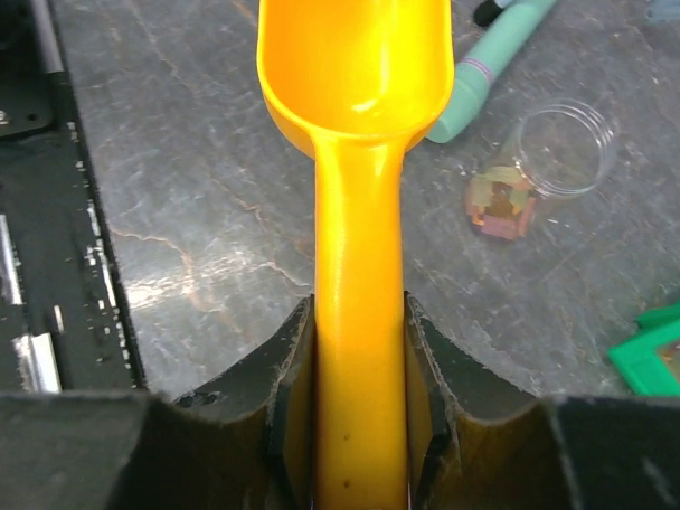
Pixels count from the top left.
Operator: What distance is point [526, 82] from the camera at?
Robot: 17.2 inches
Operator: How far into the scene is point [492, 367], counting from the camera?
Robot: 14.6 inches
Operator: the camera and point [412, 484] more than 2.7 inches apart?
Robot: Yep
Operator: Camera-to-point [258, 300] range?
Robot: 14.7 inches
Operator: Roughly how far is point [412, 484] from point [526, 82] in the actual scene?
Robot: 16.8 inches
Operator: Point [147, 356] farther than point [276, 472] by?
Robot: 11.4 inches
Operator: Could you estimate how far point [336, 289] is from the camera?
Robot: 4.7 inches
